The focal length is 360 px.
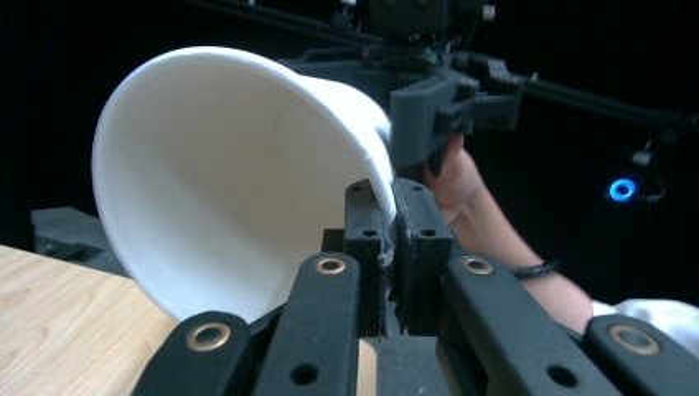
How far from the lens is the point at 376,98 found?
7.64 inches

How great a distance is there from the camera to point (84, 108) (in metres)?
1.297

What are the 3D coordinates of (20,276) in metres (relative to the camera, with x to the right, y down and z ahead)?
(-0.391, 0.093, 0.422)

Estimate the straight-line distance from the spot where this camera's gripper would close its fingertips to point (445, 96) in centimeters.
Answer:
5.1

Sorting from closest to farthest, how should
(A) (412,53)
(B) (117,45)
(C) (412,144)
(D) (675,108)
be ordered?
(C) (412,144) < (A) (412,53) < (D) (675,108) < (B) (117,45)

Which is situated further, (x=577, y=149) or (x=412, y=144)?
(x=577, y=149)

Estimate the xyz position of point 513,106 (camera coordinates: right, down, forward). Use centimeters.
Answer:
(6.7, -3.7, 14.5)

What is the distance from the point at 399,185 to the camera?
4.20 inches

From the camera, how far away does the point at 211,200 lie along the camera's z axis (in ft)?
0.530

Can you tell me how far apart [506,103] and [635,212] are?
4.227ft

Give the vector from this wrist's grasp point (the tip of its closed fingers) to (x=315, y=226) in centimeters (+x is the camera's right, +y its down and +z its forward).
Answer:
(-2.5, 0.6, 5.1)

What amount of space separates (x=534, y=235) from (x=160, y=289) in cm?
126.4

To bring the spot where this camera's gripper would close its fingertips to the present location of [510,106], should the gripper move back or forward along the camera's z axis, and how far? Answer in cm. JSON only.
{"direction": "forward", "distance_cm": 3.1}

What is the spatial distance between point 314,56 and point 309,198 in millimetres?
89

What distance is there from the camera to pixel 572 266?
3.961 feet

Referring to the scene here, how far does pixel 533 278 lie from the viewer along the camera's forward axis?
0.273 meters

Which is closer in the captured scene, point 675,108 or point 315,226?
point 315,226

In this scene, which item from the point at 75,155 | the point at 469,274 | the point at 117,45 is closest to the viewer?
the point at 469,274

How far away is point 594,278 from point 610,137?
48.0cm

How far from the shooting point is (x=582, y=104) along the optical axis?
0.990 m

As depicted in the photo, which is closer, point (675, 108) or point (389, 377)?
point (675, 108)

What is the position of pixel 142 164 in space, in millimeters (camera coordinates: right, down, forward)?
(-79, -13, 136)

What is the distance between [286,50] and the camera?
1.070 m

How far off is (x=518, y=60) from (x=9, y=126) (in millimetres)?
1568

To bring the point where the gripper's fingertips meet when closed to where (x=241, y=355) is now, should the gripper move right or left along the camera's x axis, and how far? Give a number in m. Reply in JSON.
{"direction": "left", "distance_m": 0.026}

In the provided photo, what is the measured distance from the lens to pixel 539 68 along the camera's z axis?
1.120m

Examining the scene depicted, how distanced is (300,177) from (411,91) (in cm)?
7.2
